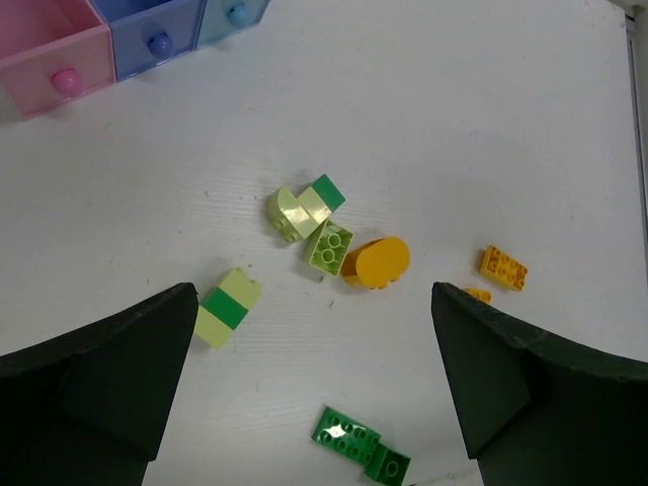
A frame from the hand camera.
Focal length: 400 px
1. Relative to the dark green brick near (219, 303), is the orange-yellow brick near (502, 268) on the left or the right in the image?
right
2. does moving the dark green brick near (219, 303) to the orange-yellow brick near (502, 268) mean bringing it closer to the camera or farther from the camera?
farther
